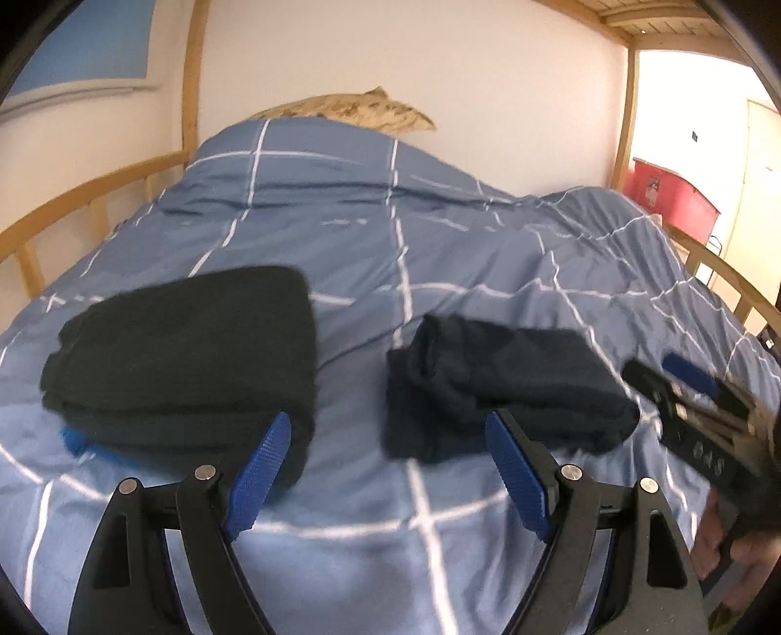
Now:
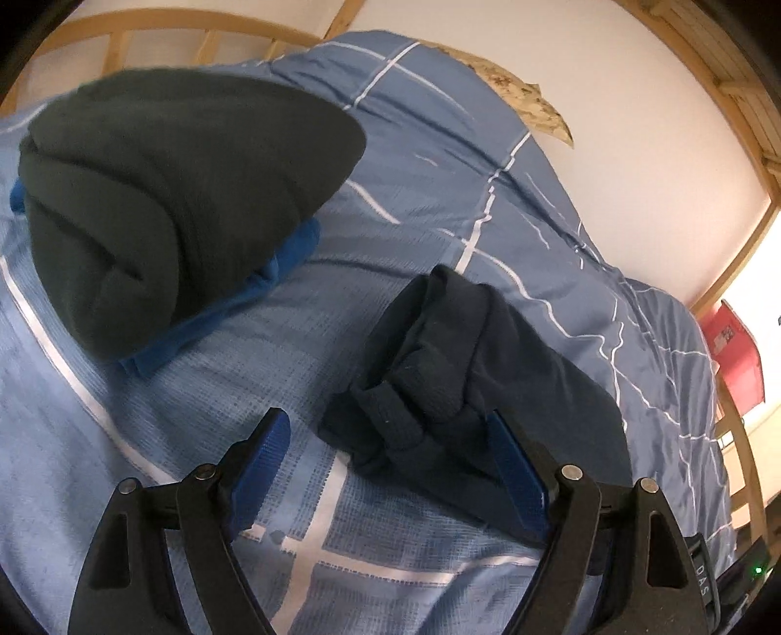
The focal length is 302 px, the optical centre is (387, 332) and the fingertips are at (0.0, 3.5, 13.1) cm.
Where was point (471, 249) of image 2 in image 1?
[407, 289]
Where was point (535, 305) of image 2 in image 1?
[472, 295]
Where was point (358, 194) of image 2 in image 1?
[313, 300]
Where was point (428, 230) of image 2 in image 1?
[373, 294]
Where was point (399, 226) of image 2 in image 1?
[353, 305]
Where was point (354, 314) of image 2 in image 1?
[368, 383]
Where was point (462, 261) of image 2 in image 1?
[407, 304]
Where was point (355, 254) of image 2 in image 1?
[342, 346]
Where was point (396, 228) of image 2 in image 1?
[352, 308]
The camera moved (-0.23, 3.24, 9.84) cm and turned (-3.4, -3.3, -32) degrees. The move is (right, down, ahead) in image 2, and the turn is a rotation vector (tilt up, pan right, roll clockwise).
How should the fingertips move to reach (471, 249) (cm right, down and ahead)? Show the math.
Same point in image 1: (407, 289)
Lens distortion: too large to triangulate
Estimated depth ~ 28.2 cm
Right of the camera ~ 8.3 cm
Down from the camera ~ -8.2 cm
From the fingertips = (right, down, depth) - fingertips = (8.3, -8.2, 28.2) - (0.0, 3.5, 13.1) = (8.3, -11.7, 15.1) cm
Would the fingertips close on that exact spot? no
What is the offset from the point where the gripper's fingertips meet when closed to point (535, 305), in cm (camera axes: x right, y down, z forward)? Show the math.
Same point in image 1: (472, 295)
Lens distortion: too large to triangulate
Estimated depth ~ 30.7 cm
Right of the camera ~ 16.6 cm
Down from the camera ~ -3.1 cm
From the fingertips = (right, down, depth) - fingertips = (16.6, -3.1, 30.7) - (0.0, 3.5, 13.1) = (16.6, -6.6, 17.6) cm
Would the fingertips close on that exact spot? no
